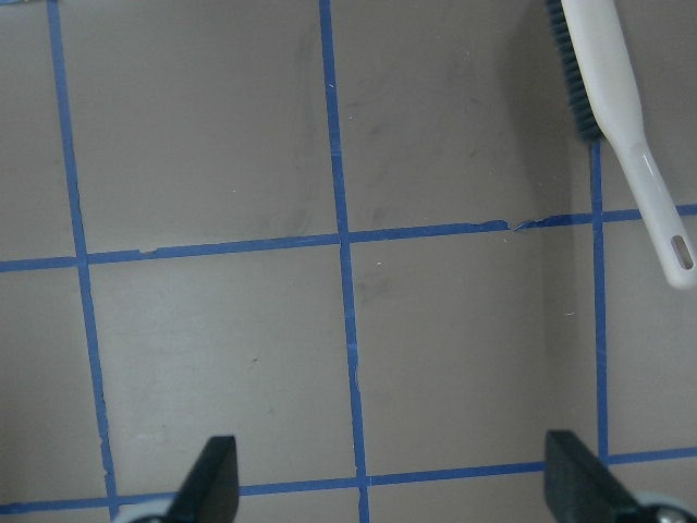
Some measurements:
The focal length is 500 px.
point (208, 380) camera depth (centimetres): 48
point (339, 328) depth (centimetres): 48
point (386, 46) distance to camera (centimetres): 46
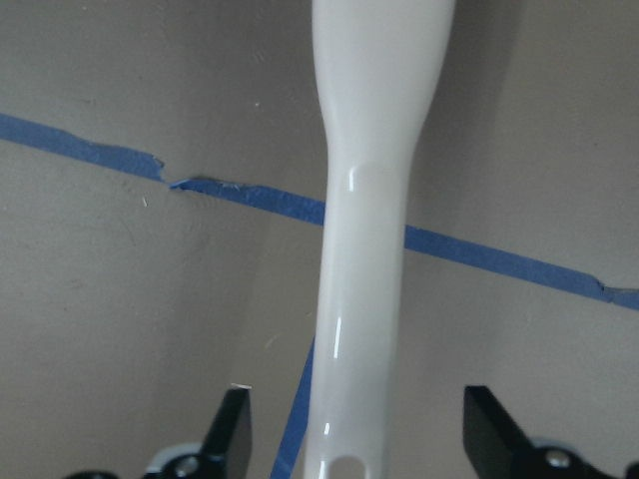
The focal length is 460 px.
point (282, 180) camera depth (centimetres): 19
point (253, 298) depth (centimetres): 20
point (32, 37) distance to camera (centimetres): 17
